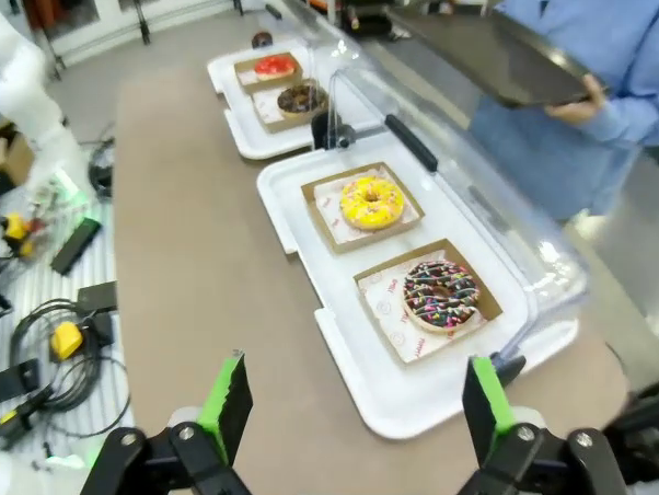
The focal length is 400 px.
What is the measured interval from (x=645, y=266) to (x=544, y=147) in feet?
5.047

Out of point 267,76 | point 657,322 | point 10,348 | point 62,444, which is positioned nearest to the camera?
point 62,444

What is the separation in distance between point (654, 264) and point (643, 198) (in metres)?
0.512

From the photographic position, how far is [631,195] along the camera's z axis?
1834mm

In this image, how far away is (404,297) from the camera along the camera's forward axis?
1.508ft

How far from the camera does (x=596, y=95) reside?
16.86 inches

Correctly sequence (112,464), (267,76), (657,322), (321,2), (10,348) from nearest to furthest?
(112,464) → (10,348) → (267,76) → (657,322) → (321,2)

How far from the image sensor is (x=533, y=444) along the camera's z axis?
82 mm

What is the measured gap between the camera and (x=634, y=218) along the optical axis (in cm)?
172.9

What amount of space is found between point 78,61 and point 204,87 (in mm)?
3470

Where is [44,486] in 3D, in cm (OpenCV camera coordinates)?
(-34.2, 28.3, 31.9)

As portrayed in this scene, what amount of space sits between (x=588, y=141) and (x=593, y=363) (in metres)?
0.362

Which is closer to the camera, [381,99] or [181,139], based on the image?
[381,99]

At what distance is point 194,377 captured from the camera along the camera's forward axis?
44.6 cm

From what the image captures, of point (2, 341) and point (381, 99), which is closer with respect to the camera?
point (381, 99)

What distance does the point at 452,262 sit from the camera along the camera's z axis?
50.3cm

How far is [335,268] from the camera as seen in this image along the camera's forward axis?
1.718 ft

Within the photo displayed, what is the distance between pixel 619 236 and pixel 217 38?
3217mm

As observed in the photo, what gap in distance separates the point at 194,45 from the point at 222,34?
0.271 meters

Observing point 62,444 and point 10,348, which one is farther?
point 10,348

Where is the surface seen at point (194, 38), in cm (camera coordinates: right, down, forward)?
(-117.6, -181.2, 297.1)

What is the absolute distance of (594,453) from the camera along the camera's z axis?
0.073 m

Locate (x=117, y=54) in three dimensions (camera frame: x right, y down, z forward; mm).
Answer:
(-1976, -1804, 3015)
